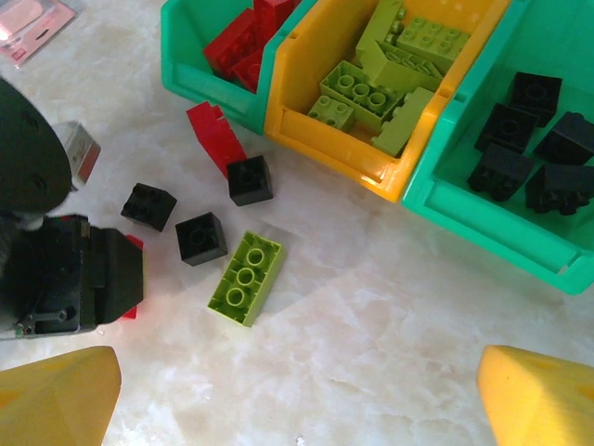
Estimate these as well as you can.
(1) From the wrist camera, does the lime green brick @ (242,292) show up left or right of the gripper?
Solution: The lime green brick @ (242,292)? left.
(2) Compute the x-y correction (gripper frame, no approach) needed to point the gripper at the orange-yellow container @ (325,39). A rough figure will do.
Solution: The gripper should go 0.02m right and 0.08m up.
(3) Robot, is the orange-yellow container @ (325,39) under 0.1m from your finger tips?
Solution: No
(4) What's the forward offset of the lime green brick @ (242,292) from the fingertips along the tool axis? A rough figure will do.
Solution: I'd say 0.15m.
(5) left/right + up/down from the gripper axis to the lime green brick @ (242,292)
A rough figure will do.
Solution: You'd move 0.04m left and 0.09m down.
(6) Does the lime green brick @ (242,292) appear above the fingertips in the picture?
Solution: Yes.
